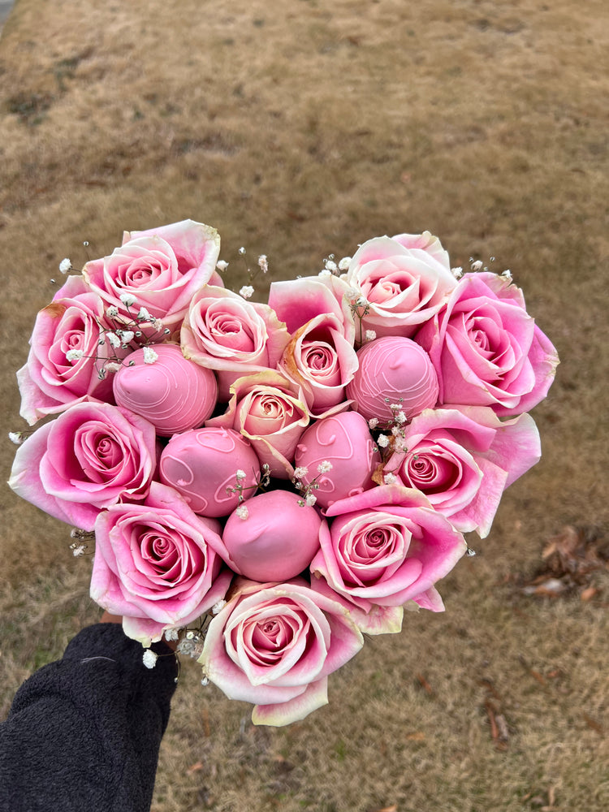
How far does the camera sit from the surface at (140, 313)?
Approximately 30.3 cm
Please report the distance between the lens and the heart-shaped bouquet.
Approximately 30.6 cm
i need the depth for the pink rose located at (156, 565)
Approximately 30.0 cm
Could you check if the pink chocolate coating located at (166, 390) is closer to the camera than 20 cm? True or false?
False
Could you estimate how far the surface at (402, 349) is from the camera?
Approximately 30.9 cm
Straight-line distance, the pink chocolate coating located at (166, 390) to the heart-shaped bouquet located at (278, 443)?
Approximately 5.4 cm
